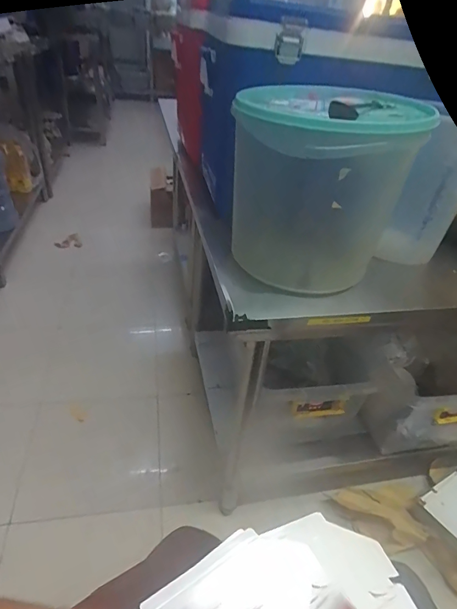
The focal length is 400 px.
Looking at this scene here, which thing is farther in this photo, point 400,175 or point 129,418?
point 129,418

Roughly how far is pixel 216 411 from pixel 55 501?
57.9cm

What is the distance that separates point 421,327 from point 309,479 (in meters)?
0.541

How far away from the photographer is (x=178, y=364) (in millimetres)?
1576

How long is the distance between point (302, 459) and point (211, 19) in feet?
3.984

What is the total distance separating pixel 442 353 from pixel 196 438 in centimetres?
80.3

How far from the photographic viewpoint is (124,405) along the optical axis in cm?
145.0

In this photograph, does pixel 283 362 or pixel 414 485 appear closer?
pixel 283 362

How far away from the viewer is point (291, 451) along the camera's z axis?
115.7cm

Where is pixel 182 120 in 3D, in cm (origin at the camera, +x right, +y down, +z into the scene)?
(-15.8, -62.6, 135.4)

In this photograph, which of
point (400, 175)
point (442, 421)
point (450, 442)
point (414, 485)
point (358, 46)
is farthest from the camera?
point (414, 485)

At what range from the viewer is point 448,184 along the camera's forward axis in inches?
27.08

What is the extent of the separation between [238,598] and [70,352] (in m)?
1.281

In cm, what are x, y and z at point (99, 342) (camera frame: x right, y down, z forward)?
(-51.8, 15.3, 159.7)

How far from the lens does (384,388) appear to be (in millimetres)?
985

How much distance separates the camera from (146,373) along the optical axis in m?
1.549

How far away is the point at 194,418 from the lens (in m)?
1.392

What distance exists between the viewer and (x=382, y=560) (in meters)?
0.573

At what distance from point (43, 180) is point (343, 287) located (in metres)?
2.152

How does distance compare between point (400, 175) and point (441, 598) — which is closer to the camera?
point (400, 175)

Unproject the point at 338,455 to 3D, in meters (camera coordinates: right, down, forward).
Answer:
(0.318, 0.438, 1.157)

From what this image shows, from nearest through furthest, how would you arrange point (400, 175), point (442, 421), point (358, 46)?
1. point (400, 175)
2. point (358, 46)
3. point (442, 421)

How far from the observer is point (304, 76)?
719 millimetres
